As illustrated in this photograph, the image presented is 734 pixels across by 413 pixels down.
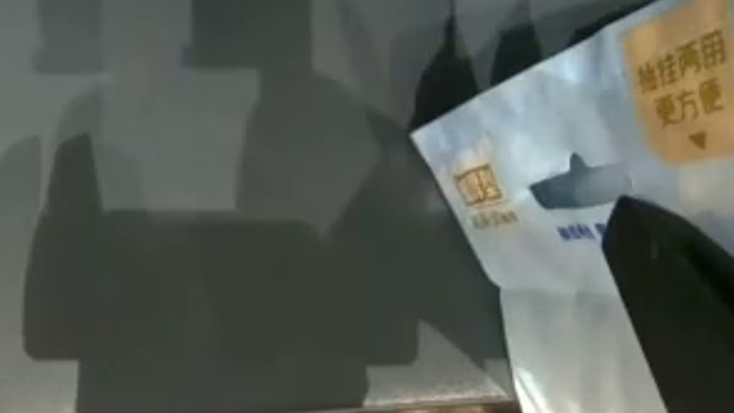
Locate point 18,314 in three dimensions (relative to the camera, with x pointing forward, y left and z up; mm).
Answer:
(174, 78, -24)

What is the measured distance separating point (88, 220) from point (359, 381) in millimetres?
72

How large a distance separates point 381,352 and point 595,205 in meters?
0.07

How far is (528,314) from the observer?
18.4 centimetres

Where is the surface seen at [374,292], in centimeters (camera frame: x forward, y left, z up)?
(19.2, -0.1, -2.0)

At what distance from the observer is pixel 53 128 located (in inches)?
7.17

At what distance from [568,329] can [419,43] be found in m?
0.08

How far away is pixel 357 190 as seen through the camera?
0.639 ft

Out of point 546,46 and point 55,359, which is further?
point 546,46

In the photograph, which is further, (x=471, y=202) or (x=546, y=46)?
(x=546, y=46)

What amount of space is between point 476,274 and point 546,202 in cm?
4.2

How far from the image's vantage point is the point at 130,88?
0.19 m

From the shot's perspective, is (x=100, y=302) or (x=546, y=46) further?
(x=546, y=46)

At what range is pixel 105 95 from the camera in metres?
0.18

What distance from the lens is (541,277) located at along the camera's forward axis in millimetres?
174

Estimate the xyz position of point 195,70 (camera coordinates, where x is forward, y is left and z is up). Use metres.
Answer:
(0.191, 0.040, 0.031)

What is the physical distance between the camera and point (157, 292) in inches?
7.15

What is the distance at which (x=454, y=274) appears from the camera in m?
0.20

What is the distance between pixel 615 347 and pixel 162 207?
0.10 metres

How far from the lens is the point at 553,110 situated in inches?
5.86

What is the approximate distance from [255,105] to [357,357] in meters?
0.06
